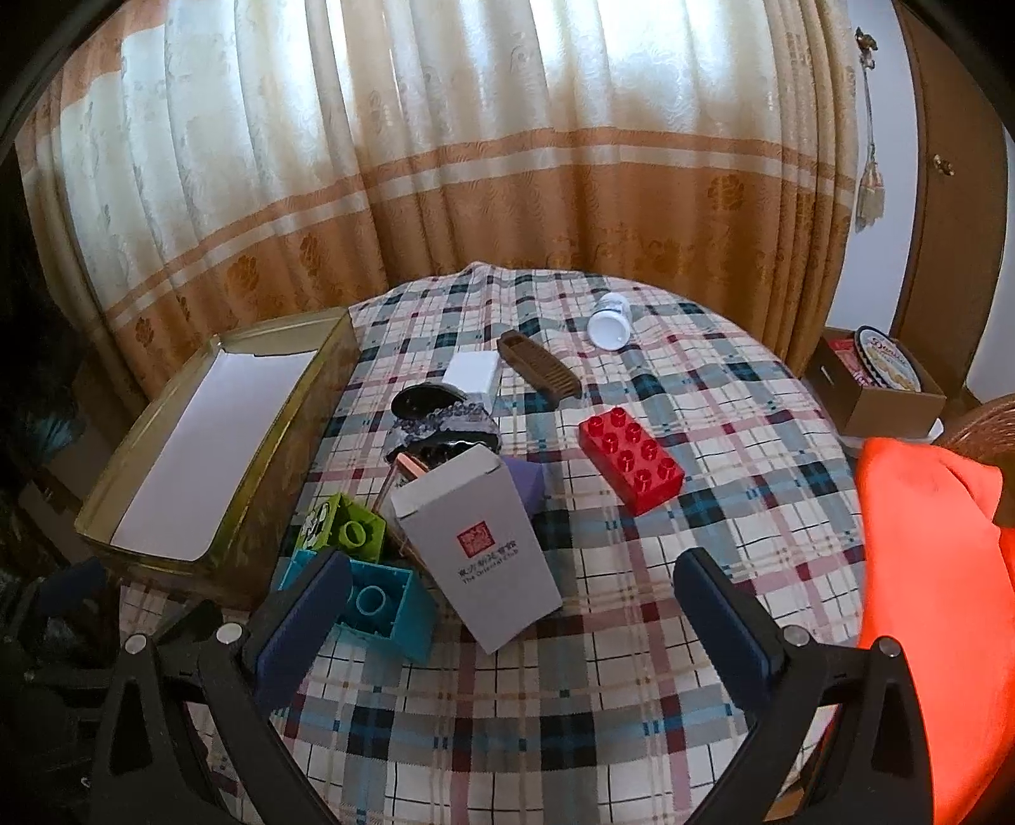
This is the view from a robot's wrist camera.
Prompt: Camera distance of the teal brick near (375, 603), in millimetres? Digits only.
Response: 142

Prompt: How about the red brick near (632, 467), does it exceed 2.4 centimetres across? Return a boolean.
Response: true

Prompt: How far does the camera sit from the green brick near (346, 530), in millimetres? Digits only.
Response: 175

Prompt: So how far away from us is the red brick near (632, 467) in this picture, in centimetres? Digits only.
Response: 19.6

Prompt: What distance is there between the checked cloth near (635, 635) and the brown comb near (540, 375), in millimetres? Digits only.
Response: 188

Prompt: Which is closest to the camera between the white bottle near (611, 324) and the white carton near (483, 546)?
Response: white carton

